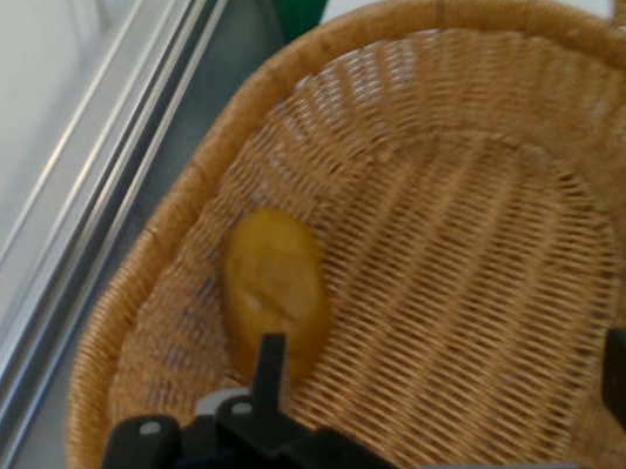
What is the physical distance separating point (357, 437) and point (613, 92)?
221 millimetres

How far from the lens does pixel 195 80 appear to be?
2.088 ft

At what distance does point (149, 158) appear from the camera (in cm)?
57.1

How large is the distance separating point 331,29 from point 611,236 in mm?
186

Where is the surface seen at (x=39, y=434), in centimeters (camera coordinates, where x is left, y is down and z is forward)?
(18.7, 13.7, 49.0)

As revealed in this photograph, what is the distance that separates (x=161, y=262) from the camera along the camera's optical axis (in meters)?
0.36

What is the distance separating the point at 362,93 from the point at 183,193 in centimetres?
13.0

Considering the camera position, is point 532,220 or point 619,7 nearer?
point 619,7

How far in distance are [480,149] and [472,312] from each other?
0.10 meters

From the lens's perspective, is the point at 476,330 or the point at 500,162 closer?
the point at 476,330

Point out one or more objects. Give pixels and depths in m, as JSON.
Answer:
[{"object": "potato", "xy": [273, 283], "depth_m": 0.344}]

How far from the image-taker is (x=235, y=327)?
1.145 feet

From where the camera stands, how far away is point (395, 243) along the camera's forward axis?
1.318ft

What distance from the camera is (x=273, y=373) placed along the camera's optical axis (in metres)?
0.15

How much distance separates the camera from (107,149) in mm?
530

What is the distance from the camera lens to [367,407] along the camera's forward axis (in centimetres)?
36.1

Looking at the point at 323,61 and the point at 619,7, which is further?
the point at 323,61

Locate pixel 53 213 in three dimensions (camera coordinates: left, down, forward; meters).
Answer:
(0.186, -0.015, 0.510)
